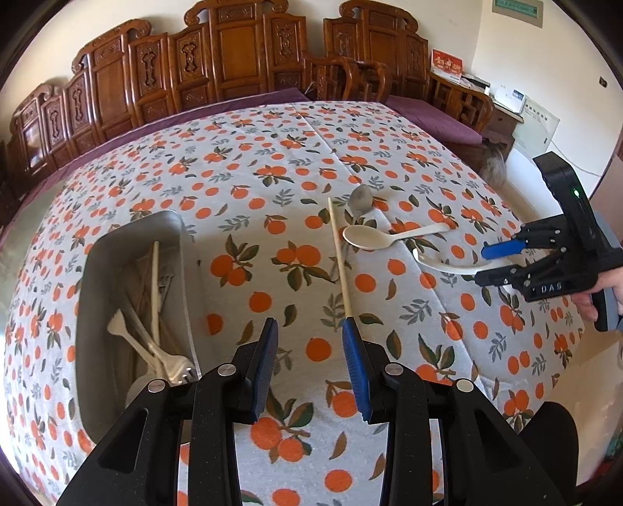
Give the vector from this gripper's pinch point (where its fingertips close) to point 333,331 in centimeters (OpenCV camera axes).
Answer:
(2.0, 2.2, 6.8)

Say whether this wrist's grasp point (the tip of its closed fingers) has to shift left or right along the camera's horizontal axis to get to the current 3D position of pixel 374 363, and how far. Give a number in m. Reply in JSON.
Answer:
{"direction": "right", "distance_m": 0.024}

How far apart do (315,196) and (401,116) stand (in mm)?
475

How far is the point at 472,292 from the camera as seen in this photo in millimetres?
225

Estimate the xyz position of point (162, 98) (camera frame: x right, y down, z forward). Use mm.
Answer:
(-743, -832, 805)

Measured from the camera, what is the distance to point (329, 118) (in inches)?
18.91

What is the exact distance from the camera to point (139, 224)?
201mm

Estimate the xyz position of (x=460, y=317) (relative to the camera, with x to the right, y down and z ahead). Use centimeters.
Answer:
(15.3, 5.4, 20.7)

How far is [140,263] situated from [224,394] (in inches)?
9.43

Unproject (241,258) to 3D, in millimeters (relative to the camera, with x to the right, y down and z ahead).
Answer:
(-71, -6, 240)

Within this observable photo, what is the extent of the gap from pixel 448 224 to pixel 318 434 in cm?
29.2

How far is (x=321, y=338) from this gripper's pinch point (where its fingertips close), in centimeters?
7.0

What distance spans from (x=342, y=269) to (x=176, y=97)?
124.4 centimetres

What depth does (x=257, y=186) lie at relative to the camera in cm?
31.1

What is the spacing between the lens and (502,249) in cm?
21.5

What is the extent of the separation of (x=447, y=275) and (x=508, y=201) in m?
1.689

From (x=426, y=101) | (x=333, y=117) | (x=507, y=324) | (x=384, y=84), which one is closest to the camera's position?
(x=507, y=324)

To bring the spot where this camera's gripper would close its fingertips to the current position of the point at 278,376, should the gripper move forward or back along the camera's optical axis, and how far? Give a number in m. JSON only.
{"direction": "forward", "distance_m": 0.044}

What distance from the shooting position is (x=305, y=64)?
890 mm

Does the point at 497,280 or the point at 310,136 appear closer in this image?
the point at 497,280

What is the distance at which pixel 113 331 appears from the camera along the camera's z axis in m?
0.161

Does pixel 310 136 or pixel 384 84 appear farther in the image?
pixel 384 84

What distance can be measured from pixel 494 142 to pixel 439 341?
5.239 feet

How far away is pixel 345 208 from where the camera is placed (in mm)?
290

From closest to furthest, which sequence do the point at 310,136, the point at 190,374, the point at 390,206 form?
the point at 190,374 < the point at 390,206 < the point at 310,136

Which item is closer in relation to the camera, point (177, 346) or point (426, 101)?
point (177, 346)

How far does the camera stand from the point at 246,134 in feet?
1.372
